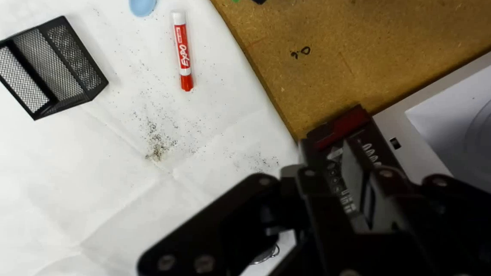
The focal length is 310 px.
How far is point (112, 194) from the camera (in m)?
0.61
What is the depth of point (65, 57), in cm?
41.8
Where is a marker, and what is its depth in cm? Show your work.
Pixel: (178, 15)
Edge pixels: (178, 11), (187, 91)
Size in the image = √((187 - 178)² + (91 - 11)²) = 81 px
Physical size ≈ 11.8 cm
Distance from the camera = focal length · physical size / size in the image = 310 · 11.8 / 81 = 45.2 cm
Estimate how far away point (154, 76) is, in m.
0.49
